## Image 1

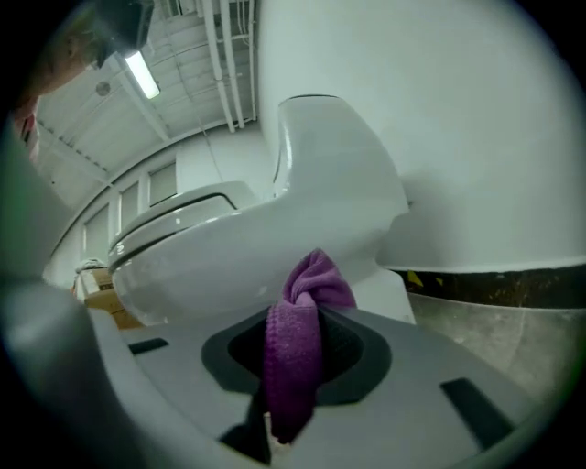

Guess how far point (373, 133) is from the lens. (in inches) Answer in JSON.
{"result_in": 8.1}
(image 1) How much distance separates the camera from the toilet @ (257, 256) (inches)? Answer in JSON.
{"result_in": 6.0}
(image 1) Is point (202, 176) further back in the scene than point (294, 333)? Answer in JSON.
{"result": true}
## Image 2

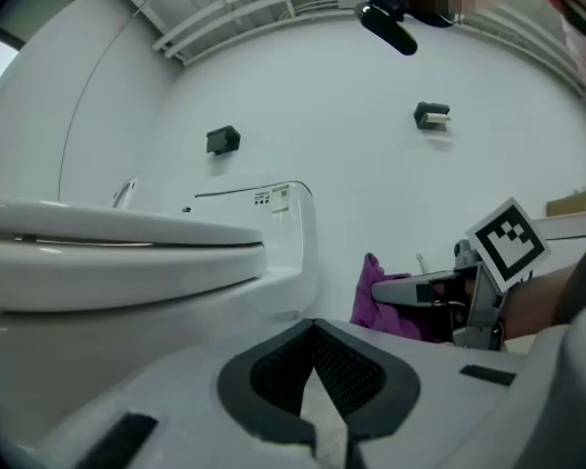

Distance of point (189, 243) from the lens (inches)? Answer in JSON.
{"result_in": 4.3}
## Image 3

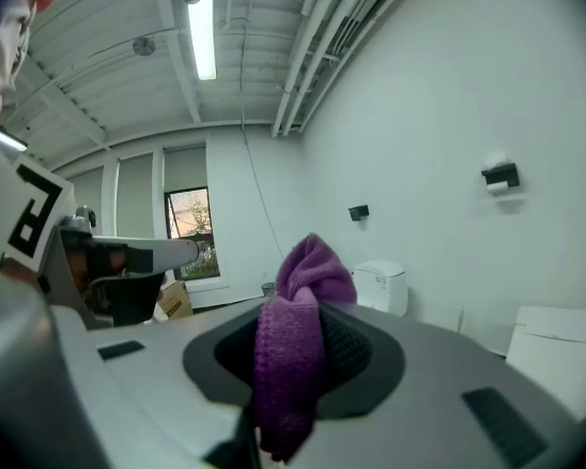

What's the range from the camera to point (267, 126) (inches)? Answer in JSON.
{"result_in": 91.3}
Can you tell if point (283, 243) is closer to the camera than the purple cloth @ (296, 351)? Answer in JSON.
{"result": false}
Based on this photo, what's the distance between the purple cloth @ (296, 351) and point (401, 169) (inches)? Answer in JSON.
{"result_in": 51.7}
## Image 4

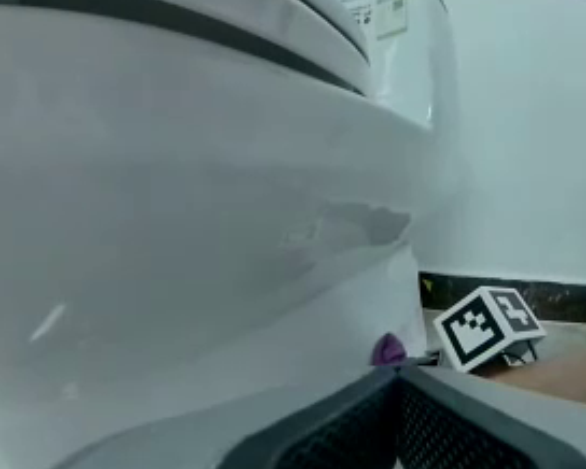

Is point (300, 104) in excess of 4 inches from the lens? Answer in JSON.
{"result": true}
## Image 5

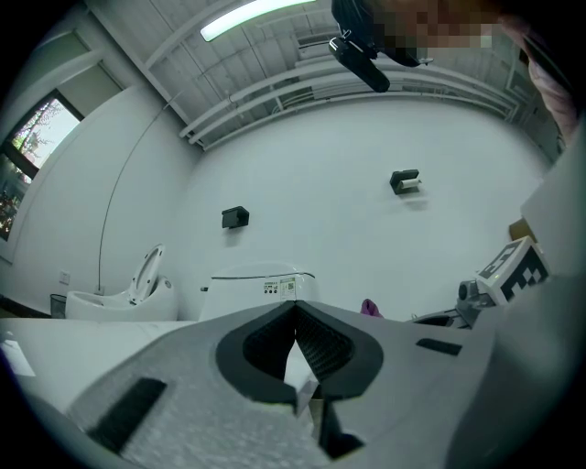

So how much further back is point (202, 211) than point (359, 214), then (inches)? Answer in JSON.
{"result_in": 18.6}
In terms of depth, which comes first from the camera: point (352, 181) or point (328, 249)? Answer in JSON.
{"result": "point (328, 249)"}
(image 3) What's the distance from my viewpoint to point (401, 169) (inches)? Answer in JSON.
{"result_in": 38.8}
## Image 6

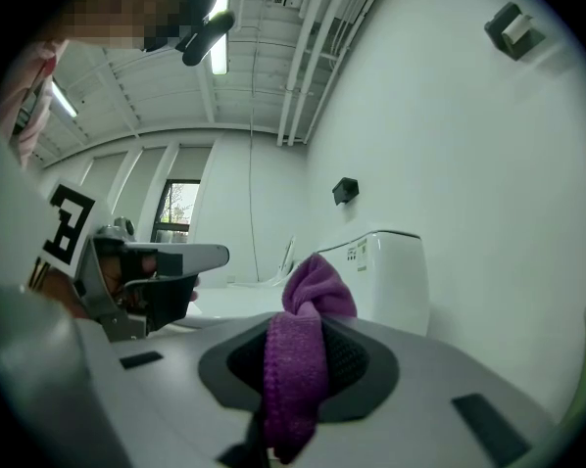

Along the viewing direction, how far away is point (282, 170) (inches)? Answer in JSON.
{"result_in": 85.2}
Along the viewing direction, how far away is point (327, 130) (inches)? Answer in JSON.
{"result_in": 57.4}
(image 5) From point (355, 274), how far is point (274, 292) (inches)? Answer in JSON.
{"result_in": 16.6}
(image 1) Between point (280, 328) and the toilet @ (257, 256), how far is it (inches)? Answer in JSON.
{"result_in": 3.6}
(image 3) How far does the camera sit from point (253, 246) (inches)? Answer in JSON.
{"result_in": 89.4}
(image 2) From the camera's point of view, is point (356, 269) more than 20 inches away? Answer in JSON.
{"result": true}
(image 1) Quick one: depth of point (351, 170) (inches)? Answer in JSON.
{"result_in": 7.0}
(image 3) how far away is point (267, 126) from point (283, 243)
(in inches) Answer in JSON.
{"result_in": 76.0}
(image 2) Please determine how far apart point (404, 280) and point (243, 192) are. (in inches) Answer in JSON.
{"result_in": 17.3}
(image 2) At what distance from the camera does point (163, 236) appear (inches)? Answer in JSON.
{"result_in": 3.5}
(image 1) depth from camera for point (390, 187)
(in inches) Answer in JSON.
{"result_in": 7.3}
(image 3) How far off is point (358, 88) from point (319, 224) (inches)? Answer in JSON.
{"result_in": 70.3}
